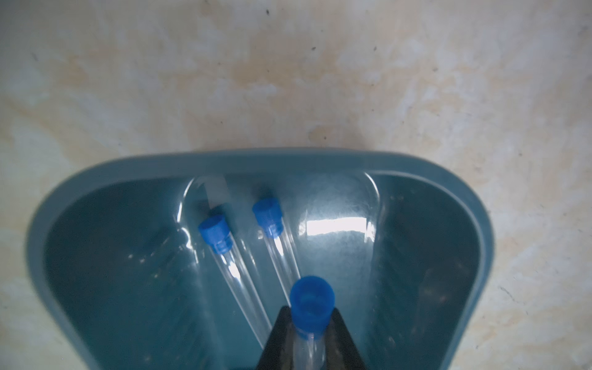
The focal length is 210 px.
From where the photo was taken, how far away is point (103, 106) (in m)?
0.104

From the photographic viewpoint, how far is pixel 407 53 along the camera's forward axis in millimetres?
103

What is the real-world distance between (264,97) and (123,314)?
0.391ft

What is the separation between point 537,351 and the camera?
0.219 meters

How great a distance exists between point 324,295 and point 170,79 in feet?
0.382

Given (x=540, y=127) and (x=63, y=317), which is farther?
(x=540, y=127)

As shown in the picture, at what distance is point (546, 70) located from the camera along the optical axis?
4.33 inches

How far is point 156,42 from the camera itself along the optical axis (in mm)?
95

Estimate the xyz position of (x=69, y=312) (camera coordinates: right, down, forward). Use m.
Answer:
(-0.083, 0.039, 0.073)

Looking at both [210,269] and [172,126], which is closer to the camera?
[172,126]

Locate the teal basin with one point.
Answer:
(272, 158)

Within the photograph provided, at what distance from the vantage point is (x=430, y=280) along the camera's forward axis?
0.103 m

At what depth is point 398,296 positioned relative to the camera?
13.1 centimetres

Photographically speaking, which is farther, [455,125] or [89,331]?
[455,125]

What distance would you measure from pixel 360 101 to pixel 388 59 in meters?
0.022

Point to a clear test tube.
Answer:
(311, 297)

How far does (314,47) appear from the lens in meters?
0.100

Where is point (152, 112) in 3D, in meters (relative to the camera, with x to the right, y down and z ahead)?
(-0.078, -0.041, 0.106)

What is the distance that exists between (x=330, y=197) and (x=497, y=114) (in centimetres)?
10.4
